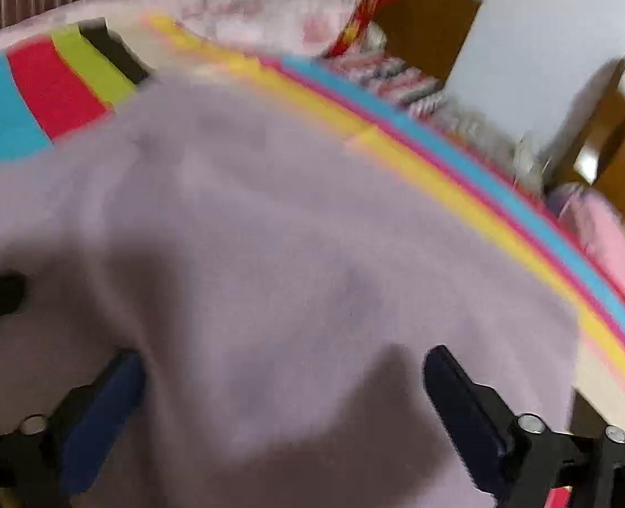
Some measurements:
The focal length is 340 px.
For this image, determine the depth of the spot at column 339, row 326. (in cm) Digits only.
12.9
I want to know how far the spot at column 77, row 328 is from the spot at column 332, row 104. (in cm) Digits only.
36.6
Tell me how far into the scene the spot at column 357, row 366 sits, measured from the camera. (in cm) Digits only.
12.2
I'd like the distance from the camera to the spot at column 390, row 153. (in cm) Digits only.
34.3
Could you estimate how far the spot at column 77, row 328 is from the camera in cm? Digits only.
10.1
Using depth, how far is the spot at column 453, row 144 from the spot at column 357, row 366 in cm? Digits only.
40.6
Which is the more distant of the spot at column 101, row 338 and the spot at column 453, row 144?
spot at column 453, row 144
